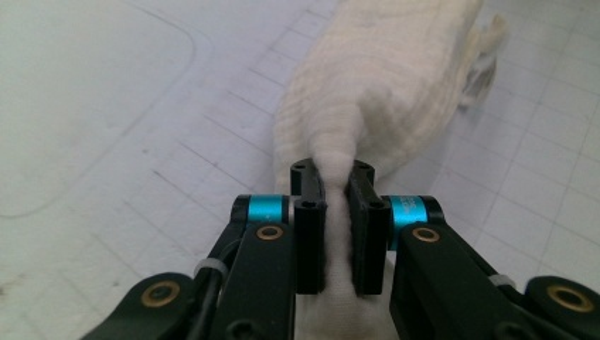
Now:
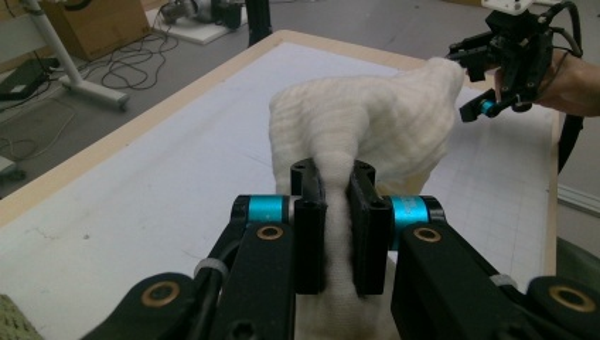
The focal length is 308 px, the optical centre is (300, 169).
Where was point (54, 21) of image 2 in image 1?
out of view
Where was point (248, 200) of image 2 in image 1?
on the gripper
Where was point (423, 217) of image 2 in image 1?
on the gripper
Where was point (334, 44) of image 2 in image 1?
out of view
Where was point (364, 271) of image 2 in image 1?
on the gripper
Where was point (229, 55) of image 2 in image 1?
out of view
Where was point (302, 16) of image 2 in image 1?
out of view
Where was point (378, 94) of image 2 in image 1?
moved
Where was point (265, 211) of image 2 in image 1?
moved
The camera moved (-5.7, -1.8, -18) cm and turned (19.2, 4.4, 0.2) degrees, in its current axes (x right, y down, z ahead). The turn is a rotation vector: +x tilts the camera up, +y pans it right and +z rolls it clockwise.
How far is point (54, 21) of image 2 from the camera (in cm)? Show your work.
Same point in image 1: out of view, so can't triangulate
Depth ≈ 186.4 cm
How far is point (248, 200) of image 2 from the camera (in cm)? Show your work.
Same point in image 1: it moves with the camera, so can't triangulate
Depth ≈ 8.8 cm
